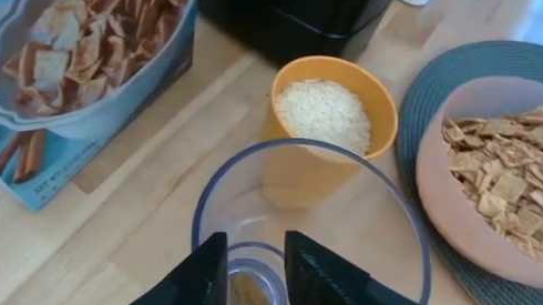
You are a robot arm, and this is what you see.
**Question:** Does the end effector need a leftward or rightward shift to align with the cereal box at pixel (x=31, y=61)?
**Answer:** left

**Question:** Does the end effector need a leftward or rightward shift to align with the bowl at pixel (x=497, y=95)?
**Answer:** right

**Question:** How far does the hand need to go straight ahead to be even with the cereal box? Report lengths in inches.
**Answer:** 3.4 inches

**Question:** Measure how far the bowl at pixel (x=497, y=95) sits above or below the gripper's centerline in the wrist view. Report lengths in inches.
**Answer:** up: 0.8 inches

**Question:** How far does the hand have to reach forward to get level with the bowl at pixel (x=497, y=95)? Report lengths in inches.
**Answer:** 8.2 inches

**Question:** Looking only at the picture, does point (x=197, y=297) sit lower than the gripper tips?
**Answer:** yes

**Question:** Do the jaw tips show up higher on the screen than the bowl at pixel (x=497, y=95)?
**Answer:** no

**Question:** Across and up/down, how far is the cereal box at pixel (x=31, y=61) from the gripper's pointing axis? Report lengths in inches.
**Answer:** left: 4.0 inches, up: 2.0 inches

